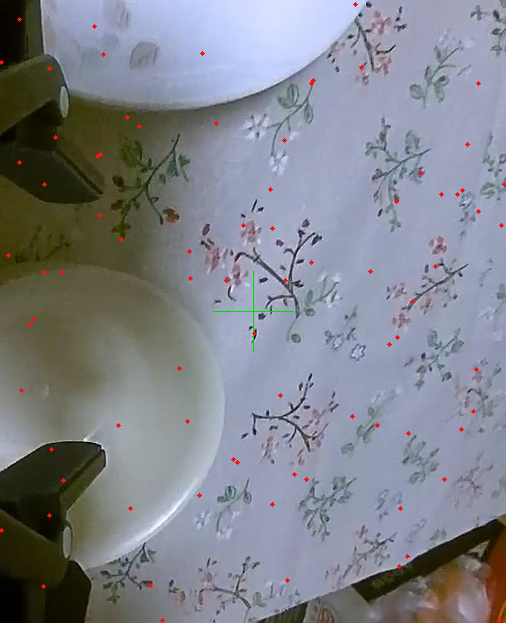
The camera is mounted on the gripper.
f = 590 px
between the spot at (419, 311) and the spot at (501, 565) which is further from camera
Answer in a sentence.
Between the spot at (419, 311) and the spot at (501, 565), the more distant from the lens is the spot at (501, 565).
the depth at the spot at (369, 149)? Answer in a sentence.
The distance from the camera to the spot at (369, 149) is 10.7 inches.
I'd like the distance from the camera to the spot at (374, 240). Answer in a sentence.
Judging by eye, the spot at (374, 240) is 11.7 inches from the camera.
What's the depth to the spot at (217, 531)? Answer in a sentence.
The spot at (217, 531) is at a depth of 12.6 inches.
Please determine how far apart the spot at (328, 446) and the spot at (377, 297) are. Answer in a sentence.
The real-world distance between the spot at (328, 446) and the spot at (377, 297) is approximately 3.7 inches.
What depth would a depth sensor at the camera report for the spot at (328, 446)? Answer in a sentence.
The range from the camera to the spot at (328, 446) is 13.3 inches.
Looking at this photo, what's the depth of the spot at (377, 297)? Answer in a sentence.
The camera is separated from the spot at (377, 297) by 12.3 inches.
